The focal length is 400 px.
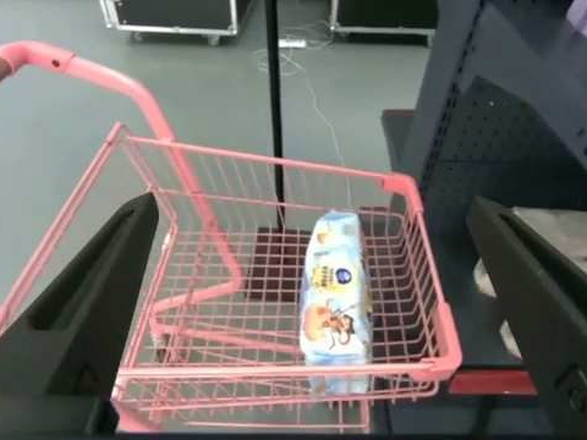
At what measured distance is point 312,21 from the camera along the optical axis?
2460 mm

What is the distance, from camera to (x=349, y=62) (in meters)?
2.192

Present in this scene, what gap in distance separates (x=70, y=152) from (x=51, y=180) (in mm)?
170

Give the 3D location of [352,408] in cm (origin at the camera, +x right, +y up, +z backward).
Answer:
(14.1, -45.1, -96.4)

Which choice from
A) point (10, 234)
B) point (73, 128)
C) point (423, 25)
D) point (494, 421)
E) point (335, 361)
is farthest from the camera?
point (423, 25)

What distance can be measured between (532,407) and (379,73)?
169.6cm

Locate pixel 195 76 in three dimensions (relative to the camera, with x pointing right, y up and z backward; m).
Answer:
(-0.523, 0.762, -2.155)

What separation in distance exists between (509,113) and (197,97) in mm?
1688

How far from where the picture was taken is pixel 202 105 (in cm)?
198.8

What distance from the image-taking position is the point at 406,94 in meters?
2.039

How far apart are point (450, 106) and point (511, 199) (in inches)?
9.33

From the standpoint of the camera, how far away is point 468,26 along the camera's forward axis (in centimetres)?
54.0

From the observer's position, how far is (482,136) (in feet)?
2.131

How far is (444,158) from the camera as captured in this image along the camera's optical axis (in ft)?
2.224

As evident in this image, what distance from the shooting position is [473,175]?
701mm

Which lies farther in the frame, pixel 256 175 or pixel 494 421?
pixel 256 175

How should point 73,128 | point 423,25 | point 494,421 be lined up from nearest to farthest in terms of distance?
1. point 494,421
2. point 73,128
3. point 423,25

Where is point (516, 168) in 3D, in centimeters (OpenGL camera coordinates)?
(37.4, 8.7, -69.0)

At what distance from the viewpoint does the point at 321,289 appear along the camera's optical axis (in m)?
0.476

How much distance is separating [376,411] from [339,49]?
193.3 centimetres

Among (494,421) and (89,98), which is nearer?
(494,421)

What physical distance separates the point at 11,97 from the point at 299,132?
1.375m

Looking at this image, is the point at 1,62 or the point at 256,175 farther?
the point at 256,175
